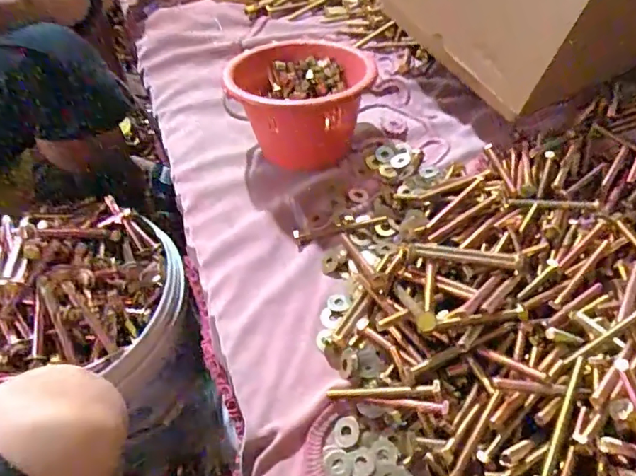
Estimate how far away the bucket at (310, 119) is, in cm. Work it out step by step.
Endpoints: (222, 76), (377, 76)
Physical size ≈ 19.2 cm
Apparent size = 377 − 222 = 155 px
Focal length ≈ 520 px
Distance from the camera = focal length × physical size / apparent size = 520 × 19.2 / 155 = 64.4 cm
